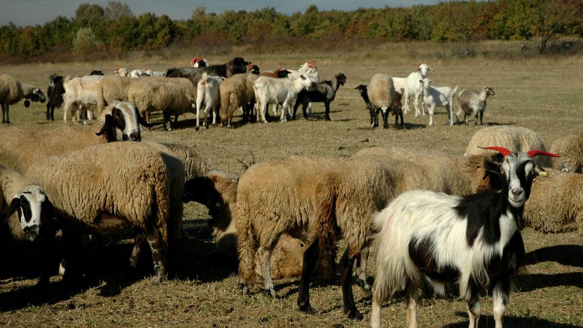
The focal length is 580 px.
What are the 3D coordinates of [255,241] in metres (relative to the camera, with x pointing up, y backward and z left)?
(-0.91, -6.82, 0.42)

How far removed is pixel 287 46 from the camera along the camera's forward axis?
2378 inches

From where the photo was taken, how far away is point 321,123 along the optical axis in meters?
19.9

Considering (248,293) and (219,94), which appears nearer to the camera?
(248,293)

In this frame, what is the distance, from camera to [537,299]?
21.6ft

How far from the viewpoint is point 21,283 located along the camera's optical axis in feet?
23.7

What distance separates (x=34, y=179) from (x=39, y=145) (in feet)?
5.79

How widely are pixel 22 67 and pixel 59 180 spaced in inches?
1849

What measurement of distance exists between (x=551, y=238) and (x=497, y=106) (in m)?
16.2

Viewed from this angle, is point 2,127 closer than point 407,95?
Yes

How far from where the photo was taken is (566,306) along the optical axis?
6.34 meters

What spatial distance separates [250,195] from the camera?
668 centimetres

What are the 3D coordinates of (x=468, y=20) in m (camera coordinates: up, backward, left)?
(15.16, -61.81, -18.72)

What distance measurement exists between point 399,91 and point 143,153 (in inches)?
642

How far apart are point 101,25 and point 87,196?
67448 millimetres

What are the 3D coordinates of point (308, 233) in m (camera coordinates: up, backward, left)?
(-0.77, -6.48, -0.19)

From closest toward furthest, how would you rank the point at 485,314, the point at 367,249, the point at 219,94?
1. the point at 485,314
2. the point at 367,249
3. the point at 219,94

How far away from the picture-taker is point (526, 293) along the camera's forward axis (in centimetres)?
680

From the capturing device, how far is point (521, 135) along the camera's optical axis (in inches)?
410

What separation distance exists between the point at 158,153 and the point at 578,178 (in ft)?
17.7

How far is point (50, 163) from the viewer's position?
7.22m

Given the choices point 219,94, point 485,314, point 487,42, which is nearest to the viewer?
point 485,314

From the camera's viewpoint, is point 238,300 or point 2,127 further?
point 2,127
